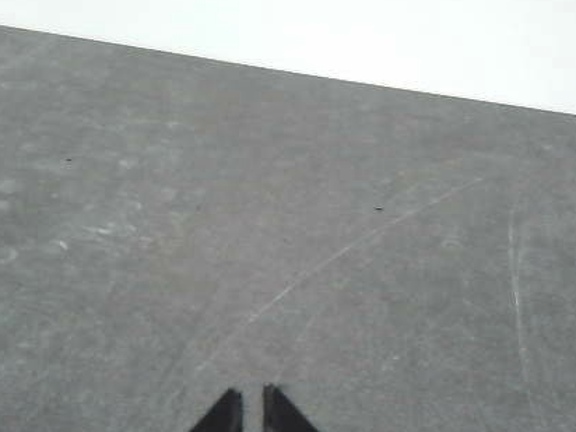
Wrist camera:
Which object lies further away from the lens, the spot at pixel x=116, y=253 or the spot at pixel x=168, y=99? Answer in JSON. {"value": "spot at pixel x=168, y=99"}
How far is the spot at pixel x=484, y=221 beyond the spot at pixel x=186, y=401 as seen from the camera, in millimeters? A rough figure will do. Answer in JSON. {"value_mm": 196}
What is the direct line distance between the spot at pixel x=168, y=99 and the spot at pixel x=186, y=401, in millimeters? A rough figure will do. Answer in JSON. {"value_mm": 369}
